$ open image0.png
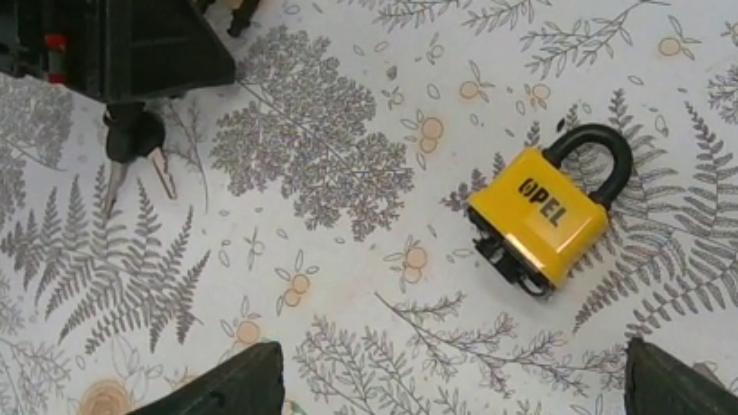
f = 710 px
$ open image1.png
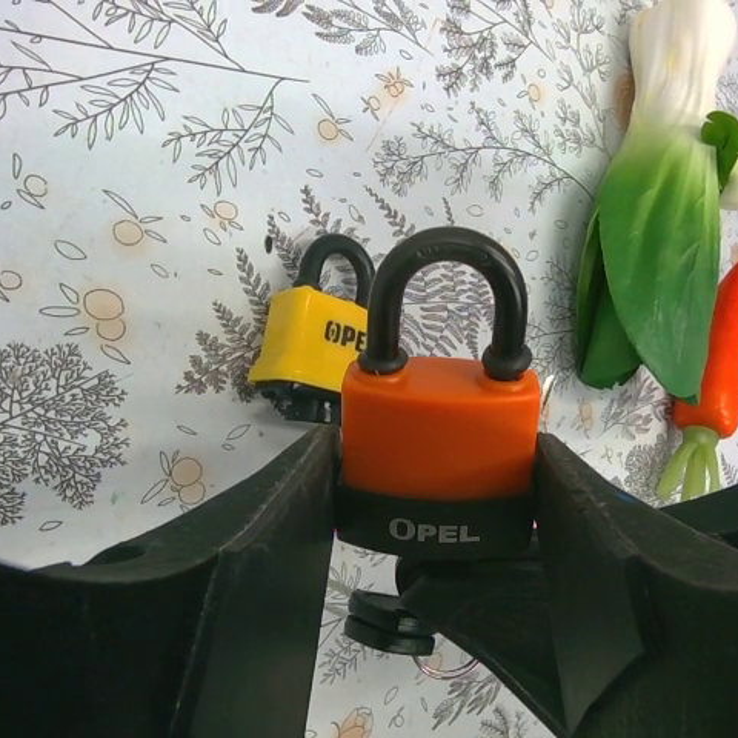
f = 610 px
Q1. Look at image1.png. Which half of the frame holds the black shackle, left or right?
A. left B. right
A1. B.

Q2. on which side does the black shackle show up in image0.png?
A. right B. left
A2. A.

